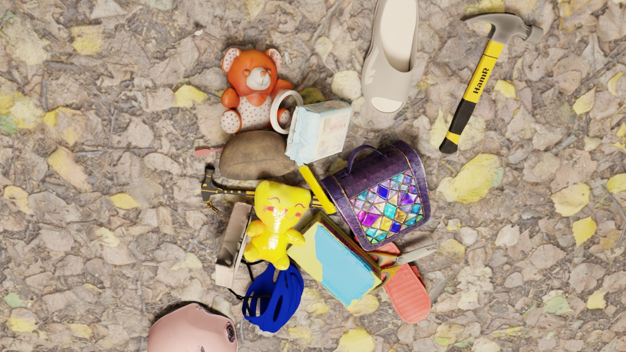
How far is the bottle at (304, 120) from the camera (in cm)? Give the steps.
Edge pixels: (306, 104), (306, 141)
Real size parallel to the image plane ≈ 8.2 cm
Apparent size = 141 - 104 = 37 px
Focal length ≈ 450 px
Depth = focal length · real size / apparent size = 450 · 8.2 / 37 = 99.7 cm
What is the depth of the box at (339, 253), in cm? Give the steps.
Edge pixels: (302, 230), (369, 291)
Real size parallel to the image plane ≈ 22.5 cm
Apparent size = √((369 - 302)² + (291 - 230)²) = 91 px
Depth = focal length · real size / apparent size = 450 · 22.5 / 91 = 111.3 cm
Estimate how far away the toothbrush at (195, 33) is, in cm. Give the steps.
Edge pixels: (172, 44), (202, 27)
Real size parallel to the image plane ≈ 6.4 cm
Apparent size = √((202 - 172)² + (44 - 27)²) = 34 px
Depth = focal length · real size / apparent size = 450 · 6.4 / 34 = 84.7 cm
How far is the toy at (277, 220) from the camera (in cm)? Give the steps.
Edge pixels: (296, 186), (278, 270)
Real size parallel to the image plane ≈ 19.4 cm
Apparent size = √((296 - 278)² + (270 - 186)²) = 86 px
Depth = focal length · real size / apparent size = 450 · 19.4 / 86 = 101.5 cm
